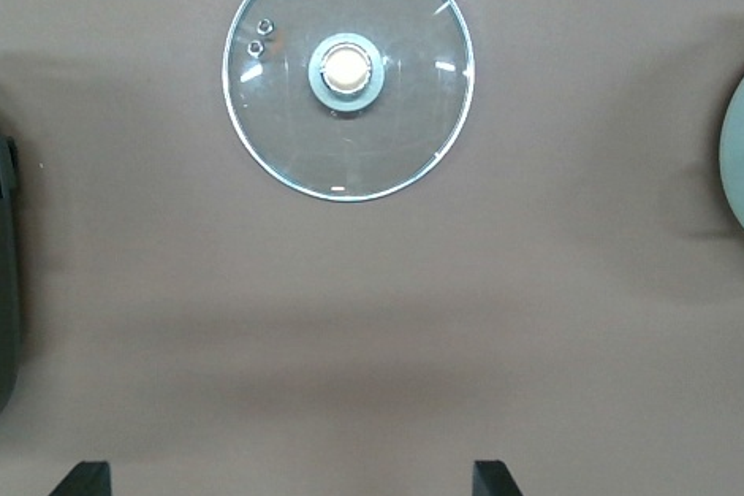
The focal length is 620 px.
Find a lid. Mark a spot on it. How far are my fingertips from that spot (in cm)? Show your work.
Where the fingertips would meet: pixel (294, 475), depth ≈ 16.4 cm
Lid: pixel (350, 68), depth ≈ 55.5 cm
Ahead = object depth - fingertip depth = 55.5 - 16.4 = 39.1 cm
Right of the fingertips ≈ 2.7 cm
Down from the fingertips ≈ -22.0 cm
Straight-line distance = √(ahead² + right² + down²) = √(39.1² + 2.7² + (-22.0)²) = 44.9 cm
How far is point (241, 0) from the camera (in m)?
0.580
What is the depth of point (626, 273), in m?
0.612
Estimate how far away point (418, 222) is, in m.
0.608
